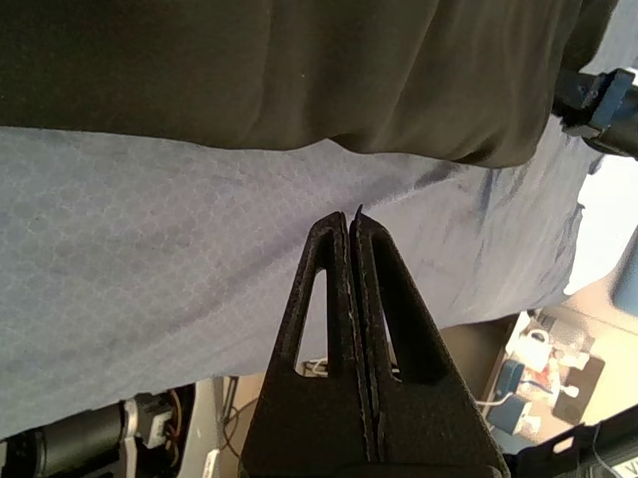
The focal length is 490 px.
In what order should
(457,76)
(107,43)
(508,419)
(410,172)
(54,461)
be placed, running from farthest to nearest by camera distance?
(508,419) → (54,461) → (410,172) → (457,76) → (107,43)

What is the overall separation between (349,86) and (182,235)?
95 mm

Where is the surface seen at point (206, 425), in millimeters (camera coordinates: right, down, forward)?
(-193, 319, 816)

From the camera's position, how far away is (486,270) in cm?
64.1

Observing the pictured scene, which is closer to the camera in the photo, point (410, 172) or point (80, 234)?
point (80, 234)

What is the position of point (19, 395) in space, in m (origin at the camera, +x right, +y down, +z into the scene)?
(-0.121, 0.063, 0.190)

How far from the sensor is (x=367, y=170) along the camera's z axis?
30.9 centimetres

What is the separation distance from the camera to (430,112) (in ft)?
0.82

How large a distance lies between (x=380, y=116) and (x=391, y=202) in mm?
130

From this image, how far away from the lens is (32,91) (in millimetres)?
106

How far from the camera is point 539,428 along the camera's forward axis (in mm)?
1512

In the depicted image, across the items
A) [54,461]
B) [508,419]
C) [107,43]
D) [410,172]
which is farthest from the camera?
[508,419]

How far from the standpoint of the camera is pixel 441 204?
0.43 meters

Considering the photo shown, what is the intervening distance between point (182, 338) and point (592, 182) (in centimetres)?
103.9

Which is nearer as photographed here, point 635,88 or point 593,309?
point 635,88

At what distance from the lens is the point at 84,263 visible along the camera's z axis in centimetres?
18.1

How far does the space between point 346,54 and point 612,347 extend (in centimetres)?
161.4

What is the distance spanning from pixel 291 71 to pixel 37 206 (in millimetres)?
99

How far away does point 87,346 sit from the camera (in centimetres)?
20.0

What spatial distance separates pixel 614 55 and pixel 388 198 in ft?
2.46

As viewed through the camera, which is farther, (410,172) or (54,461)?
(54,461)

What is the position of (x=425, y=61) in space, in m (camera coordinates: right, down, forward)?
(0.049, -0.082, 0.227)

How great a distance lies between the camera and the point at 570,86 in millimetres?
438
